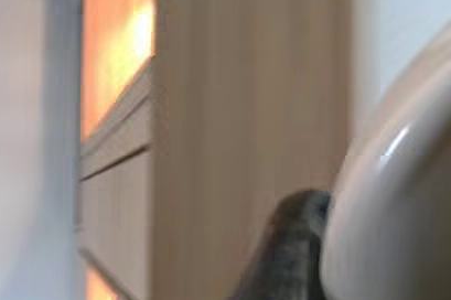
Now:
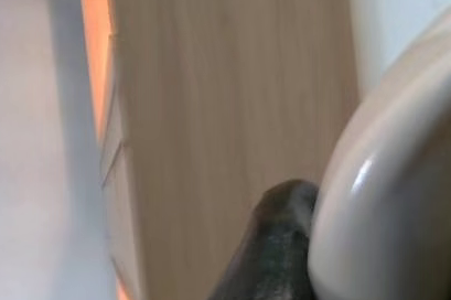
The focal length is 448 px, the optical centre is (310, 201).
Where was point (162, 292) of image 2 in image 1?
[160, 288]
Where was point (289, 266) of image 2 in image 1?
on the gripper
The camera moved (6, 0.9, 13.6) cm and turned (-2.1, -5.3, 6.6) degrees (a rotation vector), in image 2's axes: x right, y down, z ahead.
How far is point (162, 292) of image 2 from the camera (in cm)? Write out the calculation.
Match in image 1: (160, 288)
Lens distortion: small
With the camera's turn undone = (160, 288) rotated by (2.1, 5.3, -6.6) degrees = (215, 283)
Shift in x = 215 − 162 = 53 px
Pixels from centre = 215 − 310 = -95 px
Depth = (focal length × move right − pixels from centre × move ahead) ÷ shift = (448 × 6 − (-95) × 13.6) ÷ 53 = (2688 − (-1292)) ÷ 53 = 3980 ÷ 53 = 75.1 cm
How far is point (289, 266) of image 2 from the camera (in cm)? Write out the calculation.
Match in image 1: it moves with the camera, so can't triangulate
Depth by eye ≈ 6.0 cm
